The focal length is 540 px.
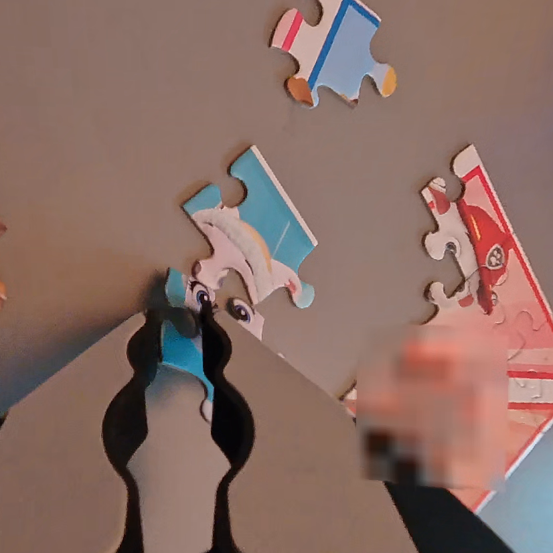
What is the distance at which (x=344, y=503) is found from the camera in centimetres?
7.7

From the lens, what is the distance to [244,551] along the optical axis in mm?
66

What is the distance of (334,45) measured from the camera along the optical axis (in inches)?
8.01

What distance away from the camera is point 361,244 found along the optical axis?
0.666ft

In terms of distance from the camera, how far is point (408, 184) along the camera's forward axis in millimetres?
218

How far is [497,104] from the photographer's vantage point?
24.6cm

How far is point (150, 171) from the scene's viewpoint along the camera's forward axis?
0.162 m

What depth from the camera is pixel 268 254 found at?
0.594ft

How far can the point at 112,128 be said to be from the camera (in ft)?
0.516
